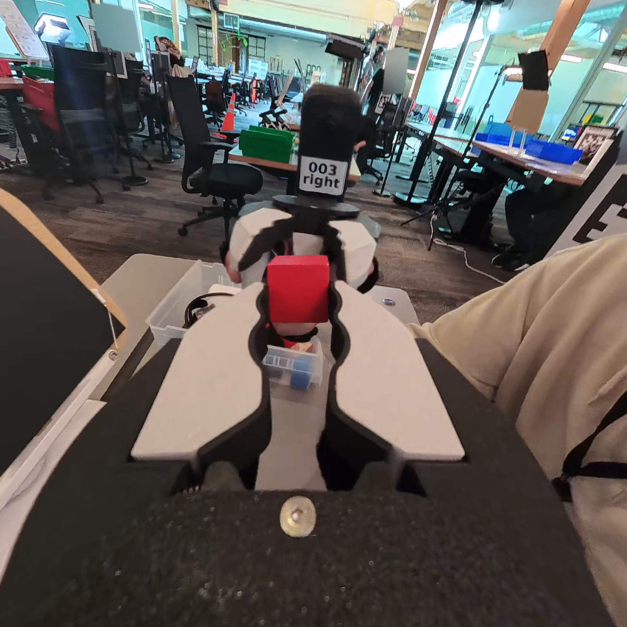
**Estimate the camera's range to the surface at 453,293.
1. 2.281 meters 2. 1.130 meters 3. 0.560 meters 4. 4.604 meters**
1

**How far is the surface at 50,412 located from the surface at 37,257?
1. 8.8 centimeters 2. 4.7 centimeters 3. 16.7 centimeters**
3

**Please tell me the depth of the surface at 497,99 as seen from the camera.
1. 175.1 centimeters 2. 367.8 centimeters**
2

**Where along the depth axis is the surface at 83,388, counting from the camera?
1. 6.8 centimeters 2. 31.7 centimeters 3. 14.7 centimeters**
2

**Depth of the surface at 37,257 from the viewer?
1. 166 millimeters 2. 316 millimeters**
2

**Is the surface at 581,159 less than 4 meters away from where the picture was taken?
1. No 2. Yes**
2

